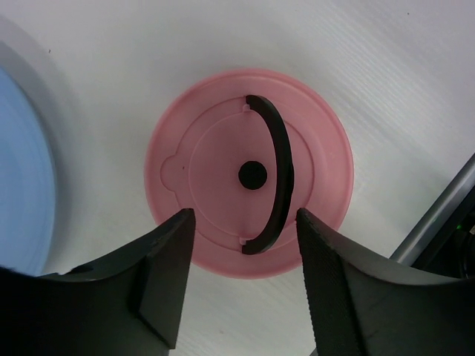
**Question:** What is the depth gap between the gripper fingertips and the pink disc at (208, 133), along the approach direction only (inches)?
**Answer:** 1.7 inches

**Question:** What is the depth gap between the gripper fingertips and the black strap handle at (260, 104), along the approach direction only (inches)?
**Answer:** 1.8 inches

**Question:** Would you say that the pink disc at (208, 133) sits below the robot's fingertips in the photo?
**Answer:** No

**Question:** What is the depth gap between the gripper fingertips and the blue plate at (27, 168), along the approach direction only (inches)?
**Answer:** 1.1 inches

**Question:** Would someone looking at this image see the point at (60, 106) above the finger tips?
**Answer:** Yes

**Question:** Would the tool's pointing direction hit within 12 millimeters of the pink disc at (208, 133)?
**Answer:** No

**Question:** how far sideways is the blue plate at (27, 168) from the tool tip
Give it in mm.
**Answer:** 124 millimeters left

